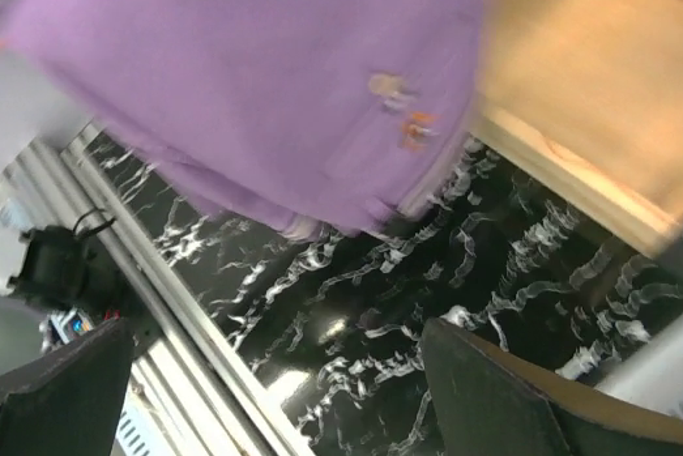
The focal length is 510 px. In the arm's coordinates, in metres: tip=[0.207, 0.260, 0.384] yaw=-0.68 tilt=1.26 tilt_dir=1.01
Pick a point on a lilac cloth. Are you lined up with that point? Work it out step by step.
Lilac cloth: at (226, 60)
Spot straight below the gripper: (427, 415)
Gap right in the picture ≈ -0.047 m
Gap up in the picture ≈ 0.156 m
Picture right, in the arm's axes = (cos(yaw), sin(yaw)) = (cos(-0.68), sin(-0.68)) = (0.778, -0.629)
Picture up, in the arm's axes = (-sin(yaw), cos(yaw)) = (0.629, 0.778)
Move = gap right × picture right + gap up × picture up = -0.047 × (0.778, -0.629) + 0.156 × (0.629, 0.778) = (0.062, 0.151) m
Goal = tip + move = (0.207, 0.260) + (0.062, 0.151) = (0.269, 0.411) m
Distance to move = √(0.062² + 0.151²) = 0.163 m
Lined up (within 0.02 m)? 0.163 ≥ 0.02, so no
